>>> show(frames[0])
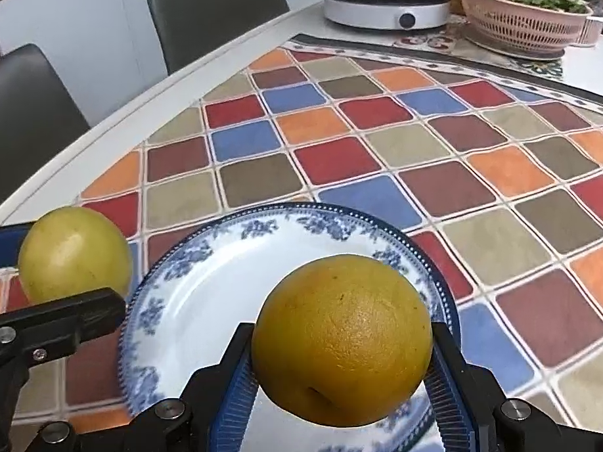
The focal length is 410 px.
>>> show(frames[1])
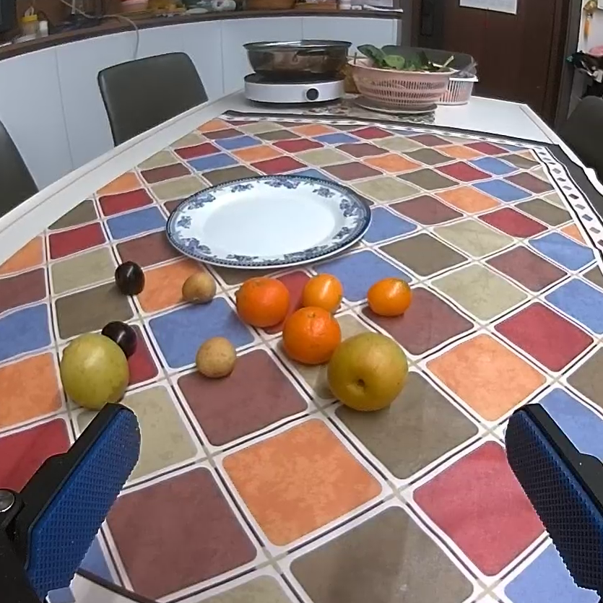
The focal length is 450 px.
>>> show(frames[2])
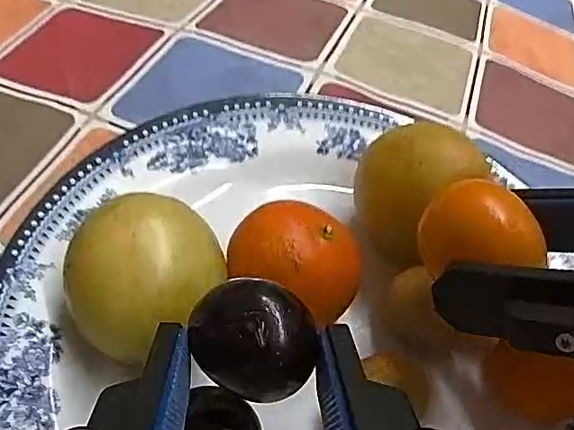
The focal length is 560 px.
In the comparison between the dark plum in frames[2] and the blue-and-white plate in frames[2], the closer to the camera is the dark plum.
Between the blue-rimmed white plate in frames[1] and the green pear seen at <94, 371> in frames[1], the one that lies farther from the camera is the blue-rimmed white plate.
